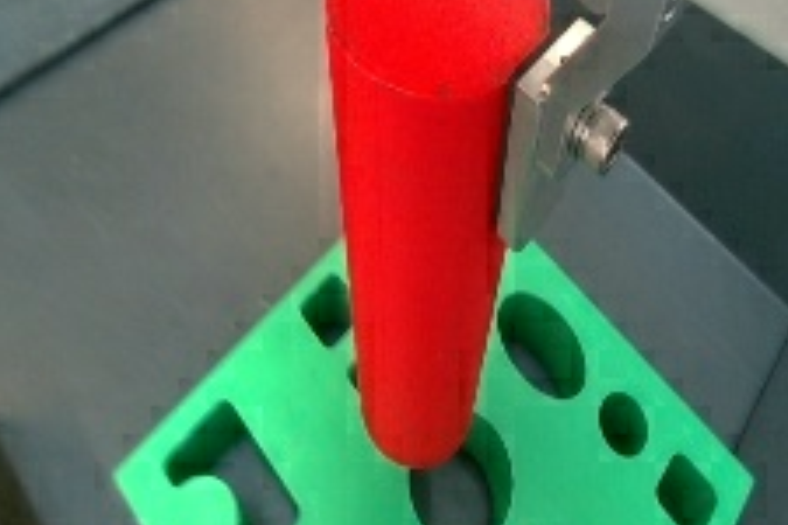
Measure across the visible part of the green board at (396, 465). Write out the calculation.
Actual size ≈ 31.2 cm
Endpoints: (124, 465), (737, 465)
Apparent size = 737 - 124 = 613 px
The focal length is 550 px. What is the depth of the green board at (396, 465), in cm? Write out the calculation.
Depth = focal length * actual size / apparent size = 550 * 31.2 / 613 = 28.0 cm
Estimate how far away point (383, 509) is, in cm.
26.4
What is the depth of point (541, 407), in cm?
29.1
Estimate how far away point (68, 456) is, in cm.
30.8
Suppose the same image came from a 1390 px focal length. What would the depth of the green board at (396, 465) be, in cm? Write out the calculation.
Depth = focal length * actual size / apparent size = 1390 * 31.2 / 613 = 70.7 cm
